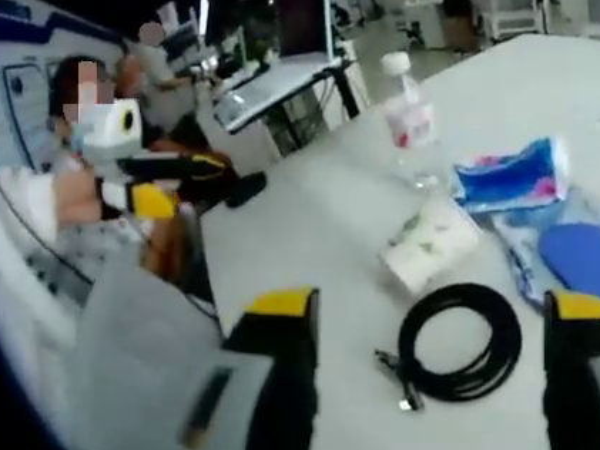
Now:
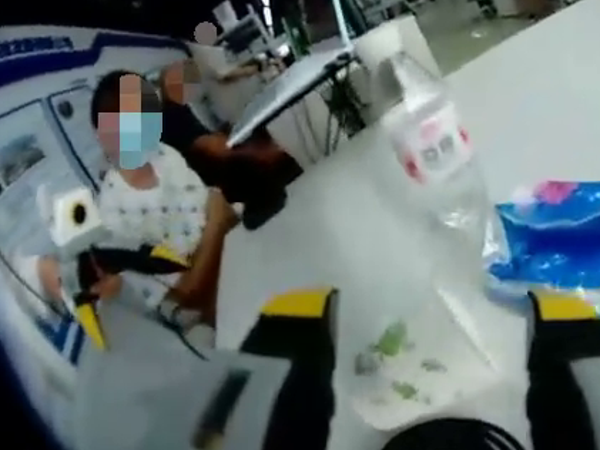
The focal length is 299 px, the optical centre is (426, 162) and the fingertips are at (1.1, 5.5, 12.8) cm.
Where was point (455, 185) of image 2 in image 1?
[428, 153]
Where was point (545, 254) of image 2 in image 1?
[486, 188]
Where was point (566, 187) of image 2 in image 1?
[494, 158]
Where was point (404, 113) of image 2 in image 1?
[404, 102]
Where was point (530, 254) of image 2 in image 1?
[477, 190]
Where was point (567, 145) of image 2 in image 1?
[493, 139]
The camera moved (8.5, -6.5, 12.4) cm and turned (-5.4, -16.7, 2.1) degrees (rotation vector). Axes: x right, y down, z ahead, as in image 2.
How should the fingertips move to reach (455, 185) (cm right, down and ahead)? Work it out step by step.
Match in image 1: (428, 153)
Lens distortion: small
Corrected for the turn = (428, 153) rotated by (5.4, 16.7, -2.1) degrees = (517, 122)
Parallax in y = 122 - 185 = -63 px
Pixels from centre = 122 - 162 = -40 px
Depth = (focal length * move down - pixels from centre * move ahead) / parallax = (299 * (-6.5) - (-40) * 12.4) / (-63) = (-1943.5 - (-496)) / (-63) = -1447.5 / (-63) = 23.0 cm
Right of the camera = (x - centre x) * depth / focal length = (455 - 426) * 23.0 / 299 = 2.2 cm
Down from the camera = (y - centre y) * depth / focal length = (185 - 162) * 23.0 / 299 = 1.8 cm
Offset = (right, down, depth) - fingertips = (2.2, 1.8, 23.0) - (1.1, 5.5, 12.8) = (1.1, -3.7, 10.2) cm
Between the fingers? no
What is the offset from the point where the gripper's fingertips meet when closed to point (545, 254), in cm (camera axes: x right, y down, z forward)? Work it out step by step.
Match in image 1: (486, 188)
Lens distortion: too large to triangulate
Depth ≈ 17.8 cm
Right of the camera ≈ 7.7 cm
Down from the camera ≈ 6.0 cm
Offset = (right, down, depth) - fingertips = (7.7, 6.0, 17.8) - (1.1, 5.5, 12.8) = (6.6, 0.5, 5.0) cm
Between the fingers? no
